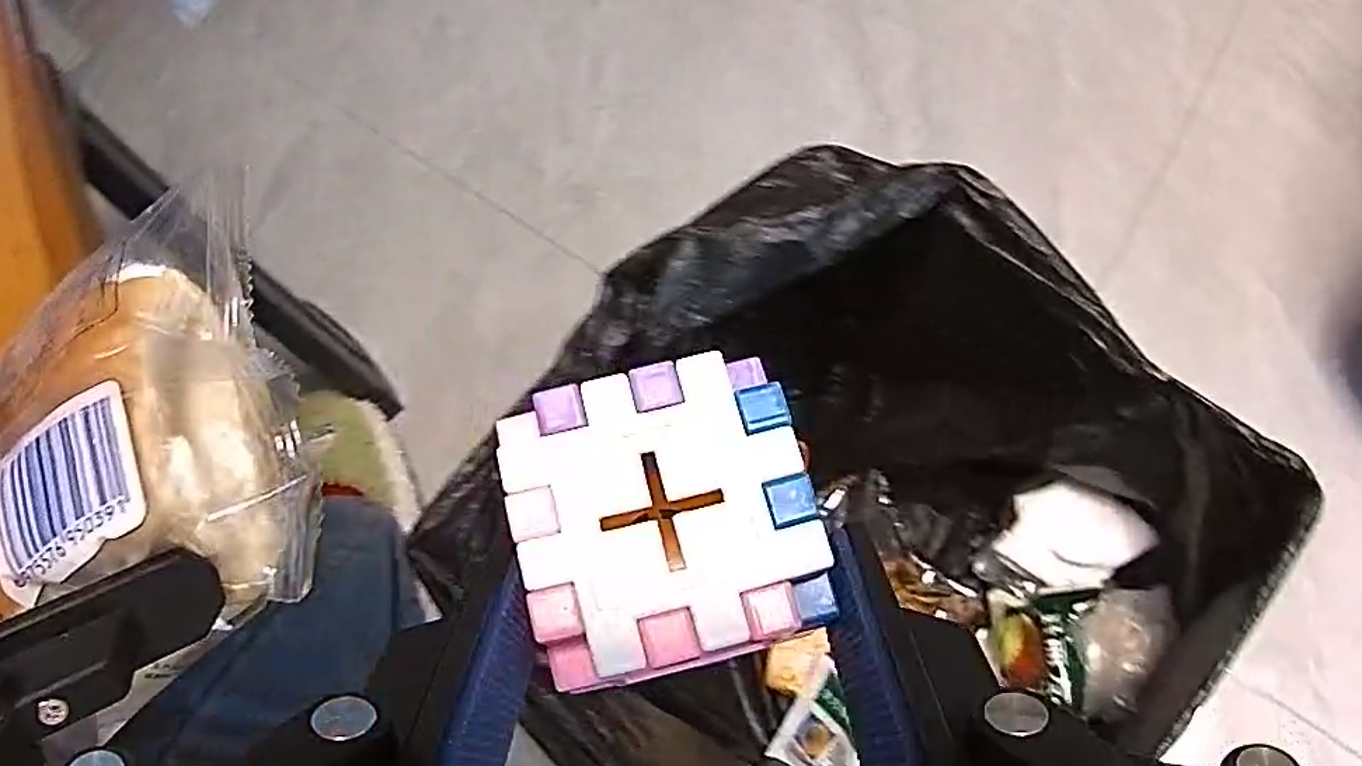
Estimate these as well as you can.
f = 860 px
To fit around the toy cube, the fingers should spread 4 cm.
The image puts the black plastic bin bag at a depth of 46 cm.
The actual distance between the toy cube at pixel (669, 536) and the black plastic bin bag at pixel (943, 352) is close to 39 cm.
